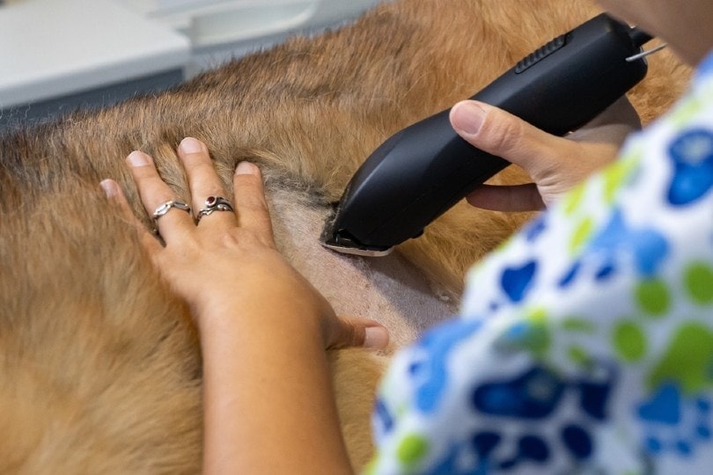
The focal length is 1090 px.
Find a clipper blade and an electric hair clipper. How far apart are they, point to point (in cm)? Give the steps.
Clipper blade: at (347, 239), depth ≈ 54.7 cm
Electric hair clipper: at (464, 167), depth ≈ 52.1 cm
Offset in the image plane ≈ 6.6 cm
Depth offset = 54.7 − 52.1 = 2.6 cm
Total distance = √(offset in the image plane² + depth offset²) = √(6.6² + 2.6²) = 7.1 cm
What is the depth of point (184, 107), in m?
0.563
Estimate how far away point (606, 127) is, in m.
0.552
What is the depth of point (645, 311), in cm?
29.5
